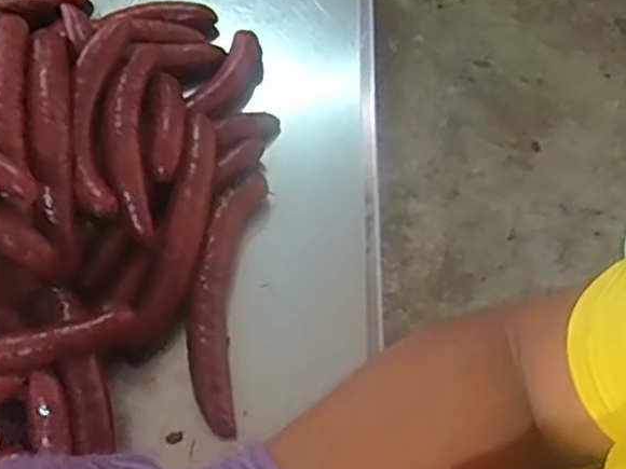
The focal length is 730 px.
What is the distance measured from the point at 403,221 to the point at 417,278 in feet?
0.49

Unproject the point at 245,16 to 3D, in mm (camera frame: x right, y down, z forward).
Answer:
(-85, -274, 913)

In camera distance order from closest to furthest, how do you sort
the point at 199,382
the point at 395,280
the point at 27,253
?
the point at 27,253
the point at 199,382
the point at 395,280

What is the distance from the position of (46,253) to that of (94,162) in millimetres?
112

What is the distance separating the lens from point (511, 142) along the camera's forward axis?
1.82 m

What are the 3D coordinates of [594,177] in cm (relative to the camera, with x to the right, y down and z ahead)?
(69.0, -14.0, 178.7)

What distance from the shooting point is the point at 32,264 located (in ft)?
2.05

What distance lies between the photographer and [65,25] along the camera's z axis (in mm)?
770

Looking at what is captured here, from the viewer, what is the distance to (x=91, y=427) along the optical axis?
640mm

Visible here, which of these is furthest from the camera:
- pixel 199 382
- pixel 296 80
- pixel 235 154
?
pixel 296 80

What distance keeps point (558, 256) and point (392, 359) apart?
135.1 centimetres

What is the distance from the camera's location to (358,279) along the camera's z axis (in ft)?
2.47

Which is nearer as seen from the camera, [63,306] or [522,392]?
[522,392]

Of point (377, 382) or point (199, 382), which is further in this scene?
point (199, 382)

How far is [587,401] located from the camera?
1.182 ft

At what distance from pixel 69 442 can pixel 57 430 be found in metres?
0.01

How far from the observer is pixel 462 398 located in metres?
0.42

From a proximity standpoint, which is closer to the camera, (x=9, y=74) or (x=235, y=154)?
(x=9, y=74)

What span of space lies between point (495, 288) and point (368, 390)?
1264mm

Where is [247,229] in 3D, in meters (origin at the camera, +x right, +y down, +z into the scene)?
(-0.069, -0.006, 0.763)

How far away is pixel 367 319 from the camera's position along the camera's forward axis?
0.74 m

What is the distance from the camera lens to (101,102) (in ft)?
2.36

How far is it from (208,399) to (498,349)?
338 millimetres
